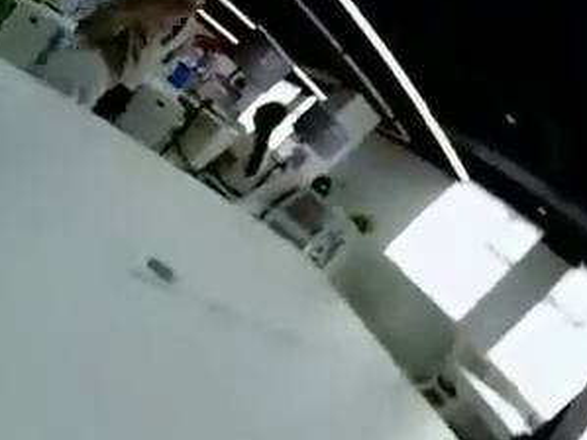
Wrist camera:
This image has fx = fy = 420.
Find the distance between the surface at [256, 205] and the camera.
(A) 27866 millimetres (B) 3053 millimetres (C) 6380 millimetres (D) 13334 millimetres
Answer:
B
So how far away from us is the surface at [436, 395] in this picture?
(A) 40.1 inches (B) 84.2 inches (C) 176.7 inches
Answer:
B
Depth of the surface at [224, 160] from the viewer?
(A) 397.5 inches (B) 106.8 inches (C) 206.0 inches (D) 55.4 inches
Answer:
B
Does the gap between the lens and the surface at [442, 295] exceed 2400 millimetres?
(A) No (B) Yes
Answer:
B
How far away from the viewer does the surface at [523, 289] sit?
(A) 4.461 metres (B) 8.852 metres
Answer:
A
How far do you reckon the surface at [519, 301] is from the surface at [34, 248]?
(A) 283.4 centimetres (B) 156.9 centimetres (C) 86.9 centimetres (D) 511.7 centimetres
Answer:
D
